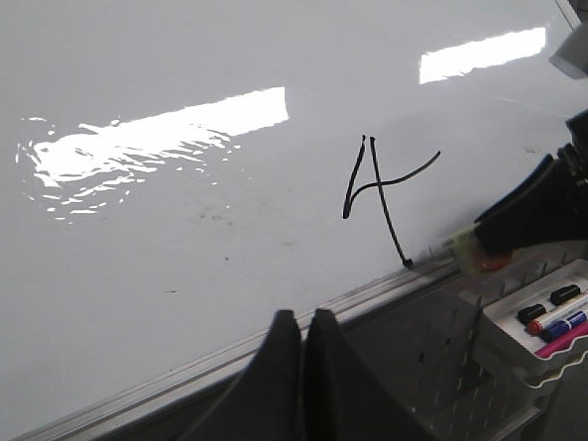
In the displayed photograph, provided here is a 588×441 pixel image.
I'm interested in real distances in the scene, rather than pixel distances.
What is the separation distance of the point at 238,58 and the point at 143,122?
95 millimetres

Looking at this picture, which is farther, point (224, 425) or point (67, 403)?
point (67, 403)

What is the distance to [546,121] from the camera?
49.5cm

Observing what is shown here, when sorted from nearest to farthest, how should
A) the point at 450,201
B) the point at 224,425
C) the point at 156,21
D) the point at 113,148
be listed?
the point at 224,425
the point at 113,148
the point at 156,21
the point at 450,201

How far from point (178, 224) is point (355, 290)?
13.4cm

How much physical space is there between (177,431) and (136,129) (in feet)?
0.652

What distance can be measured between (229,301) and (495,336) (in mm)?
353

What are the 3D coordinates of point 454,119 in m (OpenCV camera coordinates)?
(0.149, -0.094, 0.449)

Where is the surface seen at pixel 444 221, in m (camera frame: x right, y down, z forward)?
(0.126, 0.001, 0.408)

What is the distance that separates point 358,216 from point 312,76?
0.408ft

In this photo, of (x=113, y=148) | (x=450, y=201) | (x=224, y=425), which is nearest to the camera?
(x=224, y=425)

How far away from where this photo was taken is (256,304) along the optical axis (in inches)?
12.91

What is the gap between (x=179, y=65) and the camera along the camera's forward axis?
36.2 cm

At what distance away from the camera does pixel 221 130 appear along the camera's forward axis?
0.358 metres

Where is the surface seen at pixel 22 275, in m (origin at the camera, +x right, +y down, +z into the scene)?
(-0.154, 0.031, 0.285)

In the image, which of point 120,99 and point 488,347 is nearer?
point 120,99

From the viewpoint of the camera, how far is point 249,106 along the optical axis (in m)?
0.373

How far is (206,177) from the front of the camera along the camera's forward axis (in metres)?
0.342

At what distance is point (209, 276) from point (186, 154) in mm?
88

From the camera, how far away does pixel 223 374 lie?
0.997ft

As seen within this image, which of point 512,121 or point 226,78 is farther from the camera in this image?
point 512,121

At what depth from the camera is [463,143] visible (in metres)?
0.444

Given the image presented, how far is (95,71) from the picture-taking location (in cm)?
33.6
